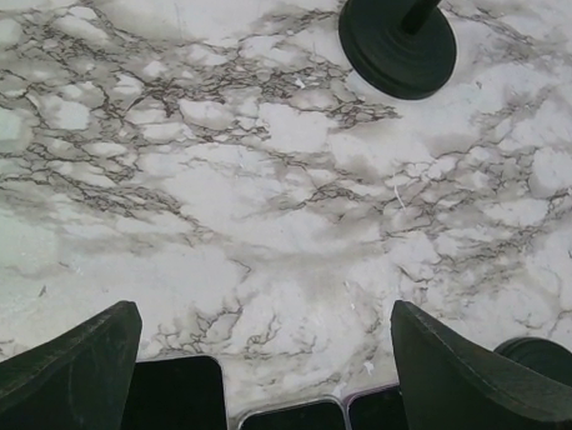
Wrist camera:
Seen from the camera, the surface at <0, 330> lies at a depth of 27.0 centimetres.
Looking at the surface at <68, 428> and the surface at <377, 394>, the one further back is the surface at <377, 394>.
In terms of distance to the camera, between the surface at <33, 64> and the surface at <495, 283> the larger belongs to the surface at <495, 283>.
Weighing the surface at <10, 218> against the surface at <401, 113> for camera distance, the nearer is the surface at <10, 218>.
Measured in 3D, the distance from the surface at <495, 283> to the surface at <10, 218> is 35.8 centimetres.
